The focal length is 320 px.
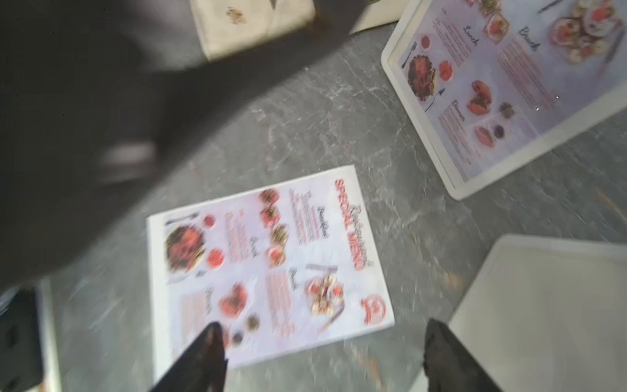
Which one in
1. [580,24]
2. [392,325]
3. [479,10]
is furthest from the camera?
[392,325]

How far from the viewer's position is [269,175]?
0.328m

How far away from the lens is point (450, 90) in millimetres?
262

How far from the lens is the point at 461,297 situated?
29.5 cm

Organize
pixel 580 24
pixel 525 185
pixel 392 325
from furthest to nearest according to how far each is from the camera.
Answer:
1. pixel 525 185
2. pixel 392 325
3. pixel 580 24

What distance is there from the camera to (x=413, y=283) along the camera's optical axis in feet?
0.982

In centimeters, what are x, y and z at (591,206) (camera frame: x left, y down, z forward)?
(-26.8, 0.9, 30.6)

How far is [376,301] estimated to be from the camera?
296mm

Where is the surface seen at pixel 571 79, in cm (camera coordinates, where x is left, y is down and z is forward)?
(-15.4, -6.5, 18.2)

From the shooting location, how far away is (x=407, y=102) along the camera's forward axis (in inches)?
12.71

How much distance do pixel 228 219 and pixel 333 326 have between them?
13.4 cm

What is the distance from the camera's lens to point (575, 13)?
0.169 m

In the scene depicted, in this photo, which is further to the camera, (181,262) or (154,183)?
(181,262)

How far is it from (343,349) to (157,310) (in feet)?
0.551

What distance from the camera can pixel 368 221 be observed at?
313 mm

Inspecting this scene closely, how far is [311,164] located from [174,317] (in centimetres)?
18.0

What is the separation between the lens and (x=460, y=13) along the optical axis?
0.733 feet

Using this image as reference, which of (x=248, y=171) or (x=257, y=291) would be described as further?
(x=248, y=171)

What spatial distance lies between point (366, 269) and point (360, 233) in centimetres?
3.0

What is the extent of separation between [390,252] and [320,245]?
0.065 metres

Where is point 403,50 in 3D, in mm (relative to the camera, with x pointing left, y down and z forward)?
(-86, -130, 294)

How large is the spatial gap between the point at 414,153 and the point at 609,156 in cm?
19.5

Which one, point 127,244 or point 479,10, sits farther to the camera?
point 127,244
